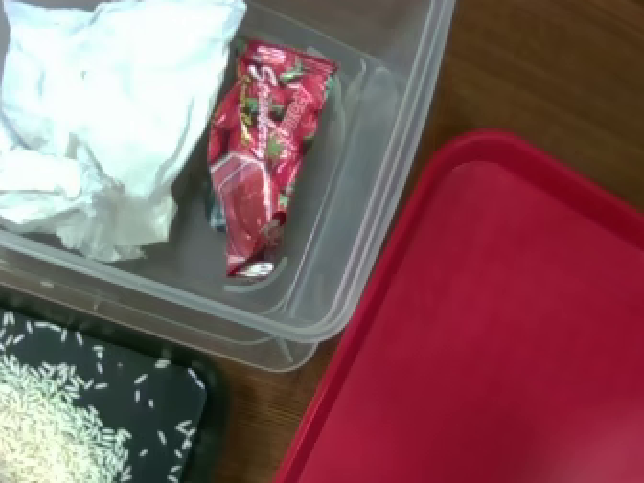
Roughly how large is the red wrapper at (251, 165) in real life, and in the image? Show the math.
Real span ≈ 10.7 cm
Opposite edges: (228, 238), (289, 48)
Span in the image = √((289 − 228)² + (238 − 48)²) = 200 px
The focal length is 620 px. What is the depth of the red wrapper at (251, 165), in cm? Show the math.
Depth = focal length × real span ÷ span in the image = 620 × 10.7 ÷ 200 = 33.2 cm
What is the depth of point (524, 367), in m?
0.374
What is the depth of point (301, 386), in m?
0.345
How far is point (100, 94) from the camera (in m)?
0.301
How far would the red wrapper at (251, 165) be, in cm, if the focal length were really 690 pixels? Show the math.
Depth = focal length × real span ÷ span in the image = 690 × 10.7 ÷ 200 = 36.9 cm
